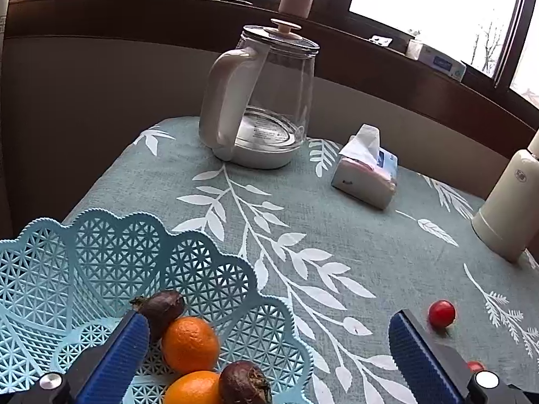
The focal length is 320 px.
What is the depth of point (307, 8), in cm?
55.6
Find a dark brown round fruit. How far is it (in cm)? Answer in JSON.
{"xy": [244, 387], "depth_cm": 15.2}
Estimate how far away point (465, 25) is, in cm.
63.4
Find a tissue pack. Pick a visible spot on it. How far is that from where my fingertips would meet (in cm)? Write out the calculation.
Where the fingertips would meet: pixel (266, 311), depth ≈ 13.1 cm
Tissue pack: pixel (366, 168), depth ≈ 43.8 cm
Ahead = object depth - fingertip depth = 43.8 - 13.1 = 30.7 cm
Right of the fingertips ≈ 14.2 cm
Down from the fingertips ≈ -11.9 cm
Total distance = sqrt(ahead^2 + right^2 + down^2) = sqrt(30.7^2 + 14.2^2 + (-11.9)^2) = 35.9 cm
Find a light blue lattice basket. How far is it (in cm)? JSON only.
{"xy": [53, 290], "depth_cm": 18.4}
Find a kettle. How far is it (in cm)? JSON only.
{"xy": [259, 88], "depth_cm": 40.9}
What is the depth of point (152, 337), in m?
0.188
